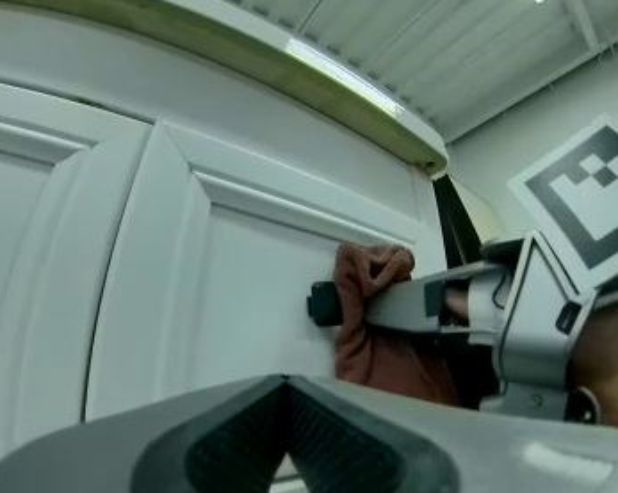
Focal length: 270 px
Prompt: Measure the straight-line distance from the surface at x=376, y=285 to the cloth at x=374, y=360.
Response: 5.5 centimetres

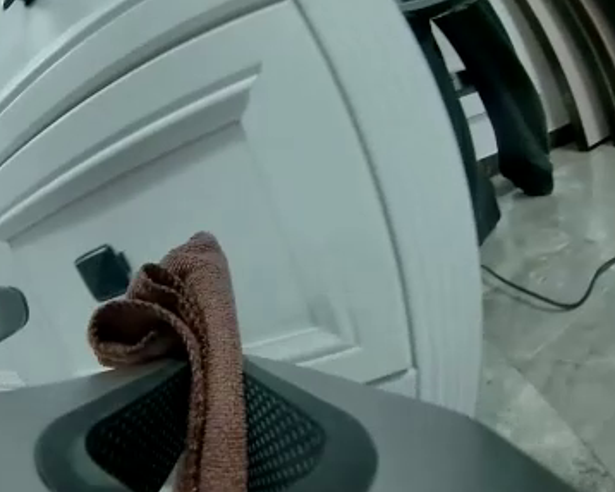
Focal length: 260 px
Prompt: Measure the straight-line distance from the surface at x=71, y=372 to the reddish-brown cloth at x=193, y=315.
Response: 17.8 centimetres

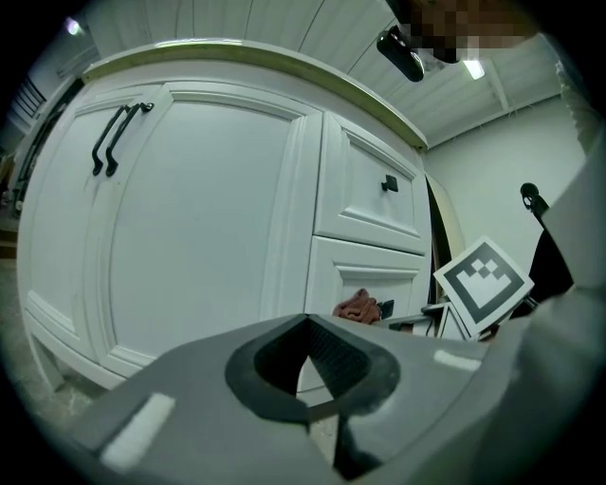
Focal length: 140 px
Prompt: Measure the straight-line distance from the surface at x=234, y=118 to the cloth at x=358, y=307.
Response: 30.7 centimetres

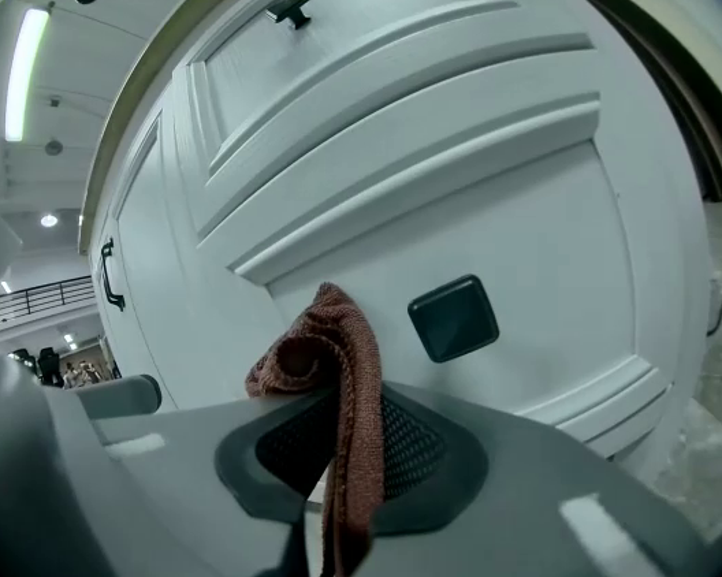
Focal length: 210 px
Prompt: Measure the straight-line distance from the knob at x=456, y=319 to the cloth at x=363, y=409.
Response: 5.7 centimetres

